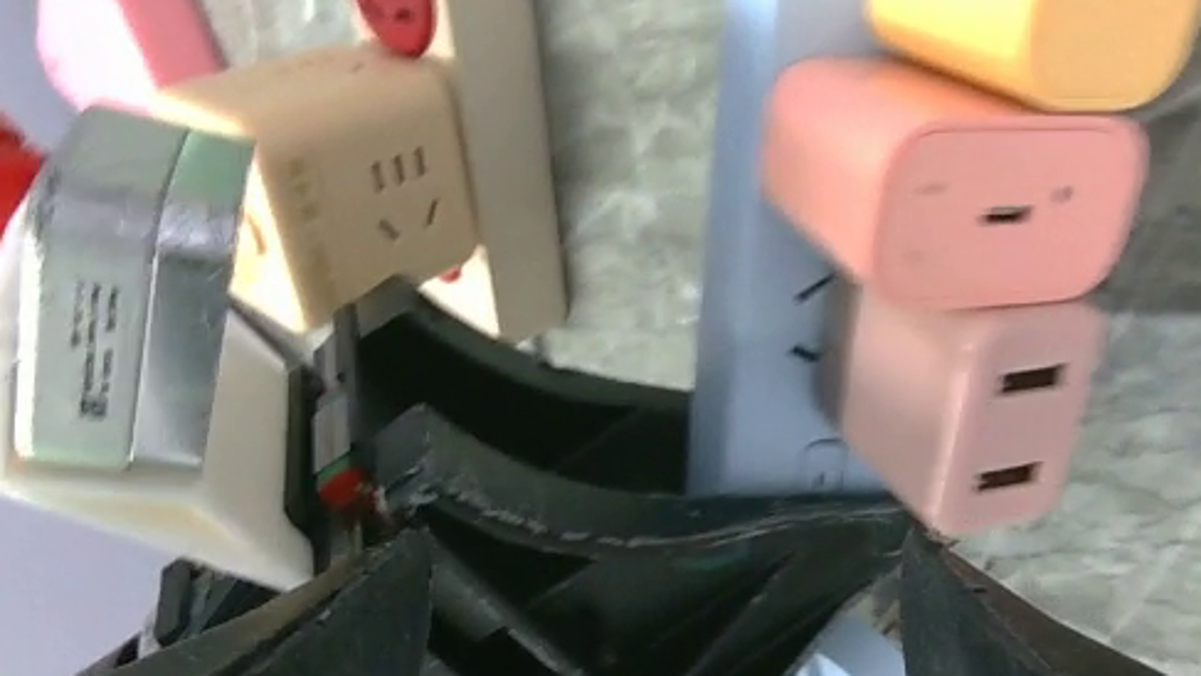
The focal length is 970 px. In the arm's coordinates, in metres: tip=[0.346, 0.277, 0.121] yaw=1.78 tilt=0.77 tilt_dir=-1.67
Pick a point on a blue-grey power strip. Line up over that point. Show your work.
Blue-grey power strip: pixel (765, 440)
Where the gripper would land: (842, 422)
Gap right in the image ≈ -0.017 m
Gap up in the image ≈ -0.014 m
Image right, in the arm's axes = (cos(yaw), sin(yaw)) = (cos(1.78), sin(1.78)) = (-0.208, 0.978)
Image up, in the arm's axes = (-sin(yaw), cos(yaw)) = (-0.978, -0.208)
Move = gap right × image right + gap up × image up = -0.017 × (-0.208, 0.978) + (-0.014) × (-0.978, -0.208) = (0.017, -0.014) m
New position = tip + move = (0.346, 0.277) + (0.017, -0.014) = (0.363, 0.263) m
Distance to move = √(0.017² + (-0.014)²) = 0.022 m
Lined up before the move (within 0.02 m)? 0.022 ≥ 0.02, so no
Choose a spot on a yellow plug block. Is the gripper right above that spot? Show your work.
Yellow plug block: pixel (361, 201)
Where the gripper would land: (842, 422)
Gap right in the image ≈ -0.140 m
Gap up in the image ≈ 0.005 m
Image right, in the arm's axes = (cos(yaw), sin(yaw)) = (cos(1.78), sin(1.78)) = (-0.208, 0.978)
Image up, in the arm's axes = (-sin(yaw), cos(yaw)) = (-0.978, -0.208)
Move = gap right × image right + gap up × image up = -0.140 × (-0.208, 0.978) + 0.005 × (-0.978, -0.208) = (0.024, -0.138) m
New position = tip + move = (0.346, 0.277) + (0.024, -0.138) = (0.370, 0.139) m
Distance to move = √(0.024² + (-0.138)²) = 0.140 m
Lined up (within 0.02 m)? 0.140 ≥ 0.02, so no
